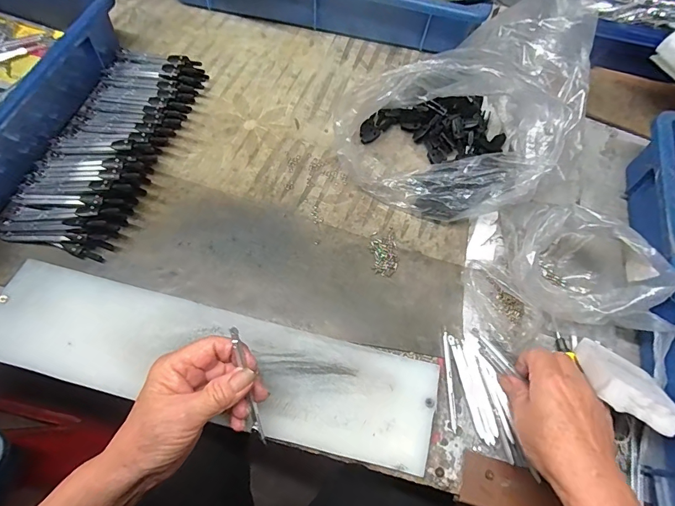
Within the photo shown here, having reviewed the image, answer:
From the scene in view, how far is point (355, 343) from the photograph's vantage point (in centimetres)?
37.2

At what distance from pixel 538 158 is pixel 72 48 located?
1.581ft

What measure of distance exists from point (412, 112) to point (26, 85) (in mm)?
405

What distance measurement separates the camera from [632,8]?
483 mm

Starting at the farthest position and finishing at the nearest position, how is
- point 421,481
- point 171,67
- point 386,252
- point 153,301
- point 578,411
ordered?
point 171,67
point 386,252
point 153,301
point 421,481
point 578,411

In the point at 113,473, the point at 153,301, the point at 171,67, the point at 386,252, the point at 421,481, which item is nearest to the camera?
the point at 113,473

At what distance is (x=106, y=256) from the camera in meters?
0.388

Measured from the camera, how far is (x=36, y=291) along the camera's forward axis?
0.360m

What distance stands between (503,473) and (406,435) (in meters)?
0.087

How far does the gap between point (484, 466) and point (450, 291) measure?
0.515 ft

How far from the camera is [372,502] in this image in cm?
41.2

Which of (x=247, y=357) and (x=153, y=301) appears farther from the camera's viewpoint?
(x=153, y=301)

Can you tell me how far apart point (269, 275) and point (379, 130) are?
0.224m

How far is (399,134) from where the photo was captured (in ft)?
1.575

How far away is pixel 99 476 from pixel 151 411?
4.9 cm

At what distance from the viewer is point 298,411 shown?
0.337 meters

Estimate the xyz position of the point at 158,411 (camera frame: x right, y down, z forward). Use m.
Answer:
(-0.119, 0.105, 0.260)

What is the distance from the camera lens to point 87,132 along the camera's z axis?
0.427 metres

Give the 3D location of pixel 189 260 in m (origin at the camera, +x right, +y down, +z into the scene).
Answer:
(-0.150, 0.007, 0.399)

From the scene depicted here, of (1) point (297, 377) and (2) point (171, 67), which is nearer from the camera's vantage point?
(1) point (297, 377)

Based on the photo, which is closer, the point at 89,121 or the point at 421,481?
the point at 421,481

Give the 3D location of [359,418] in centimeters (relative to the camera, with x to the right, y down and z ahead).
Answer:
(1.8, 14.2, 34.0)

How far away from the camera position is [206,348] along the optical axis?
0.938ft
